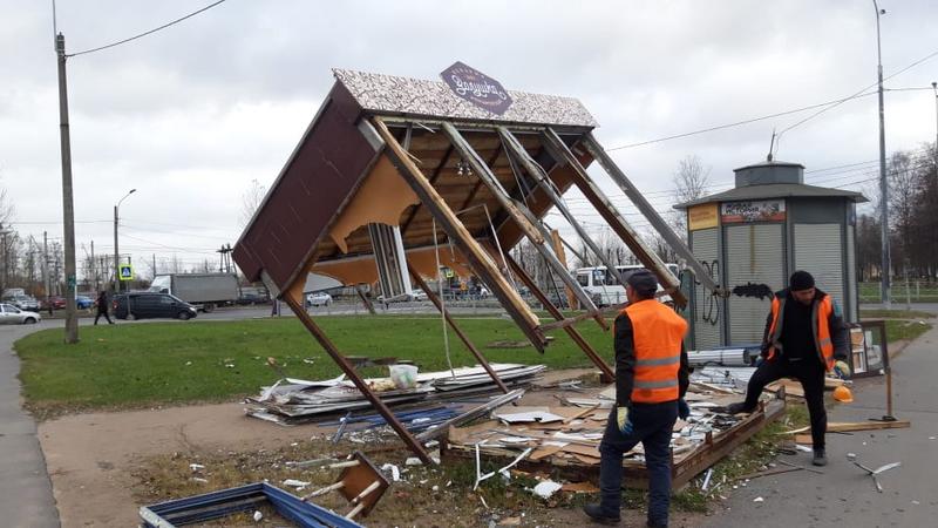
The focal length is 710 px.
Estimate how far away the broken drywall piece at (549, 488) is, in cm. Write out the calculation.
Edge pixels: (531, 491), (562, 485)
True size ≈ 23.5 cm
Apparent size = √((562 - 531)² + (491 - 485)²) = 32 px
Depth = focal length · true size / apparent size = 710 · 23.5 / 32 = 521.4 cm
